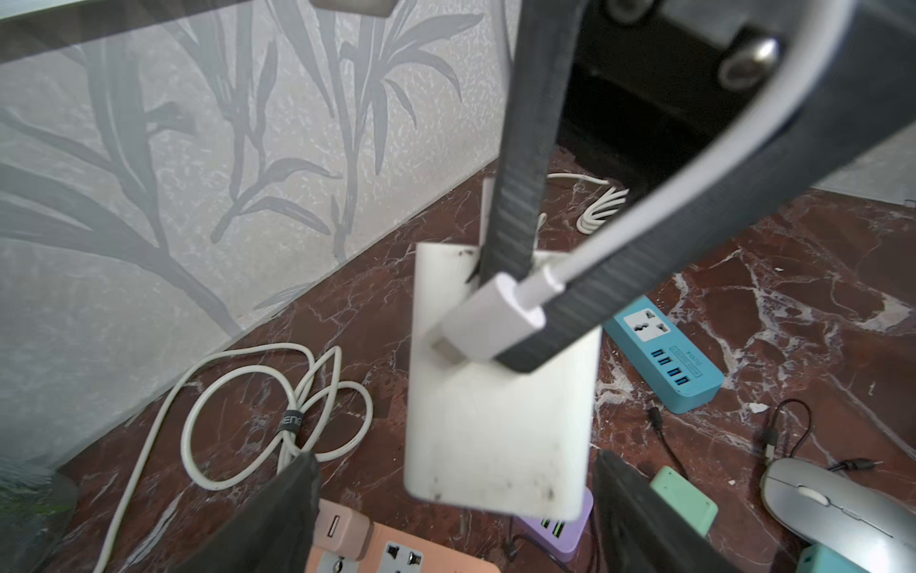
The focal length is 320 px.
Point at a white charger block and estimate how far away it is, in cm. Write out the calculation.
Pixel: (496, 422)
Endpoints: (409, 374), (594, 389)
Size in pixels = sqrt((594 - 409)**2 + (389 - 374)**2) = 186 px
Real size ~ 4.3 cm
Distance from the camera = focal length * real size / size in pixels = 320 * 4.3 / 186 = 7.4 cm
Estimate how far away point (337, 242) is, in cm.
59.9
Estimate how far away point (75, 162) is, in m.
0.351
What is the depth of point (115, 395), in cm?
45.1
